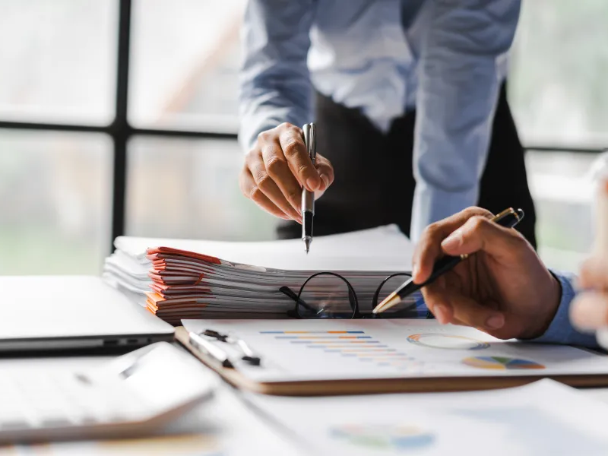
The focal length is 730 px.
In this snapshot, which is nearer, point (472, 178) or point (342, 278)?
point (342, 278)

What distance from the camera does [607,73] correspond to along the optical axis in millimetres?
4028

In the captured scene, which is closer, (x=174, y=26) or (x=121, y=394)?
(x=121, y=394)

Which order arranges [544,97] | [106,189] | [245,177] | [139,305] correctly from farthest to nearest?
[544,97]
[106,189]
[245,177]
[139,305]

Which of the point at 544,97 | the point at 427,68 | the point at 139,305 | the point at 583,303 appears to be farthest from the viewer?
the point at 544,97

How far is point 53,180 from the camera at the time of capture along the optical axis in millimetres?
2977

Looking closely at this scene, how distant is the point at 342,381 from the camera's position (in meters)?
0.65

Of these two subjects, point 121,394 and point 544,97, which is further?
point 544,97

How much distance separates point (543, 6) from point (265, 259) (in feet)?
10.7

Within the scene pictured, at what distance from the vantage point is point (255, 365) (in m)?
0.69

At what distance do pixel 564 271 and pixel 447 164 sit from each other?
0.79m

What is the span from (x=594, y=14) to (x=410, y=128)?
266cm

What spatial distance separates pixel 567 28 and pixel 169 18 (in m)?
2.16

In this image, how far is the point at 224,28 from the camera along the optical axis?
10.0 feet

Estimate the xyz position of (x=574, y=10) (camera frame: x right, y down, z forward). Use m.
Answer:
(1.44, -1.16, 3.84)

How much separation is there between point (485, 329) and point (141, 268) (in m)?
0.47

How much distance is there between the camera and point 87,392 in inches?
22.3

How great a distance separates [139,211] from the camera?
116 inches

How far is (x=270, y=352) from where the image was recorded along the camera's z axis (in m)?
0.74

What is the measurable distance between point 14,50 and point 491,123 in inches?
74.5

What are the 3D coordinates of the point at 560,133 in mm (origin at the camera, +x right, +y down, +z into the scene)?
(1374, -507, 3876)

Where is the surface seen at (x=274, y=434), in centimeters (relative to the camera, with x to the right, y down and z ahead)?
(-2, 15, 53)

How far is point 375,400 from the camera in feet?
2.07
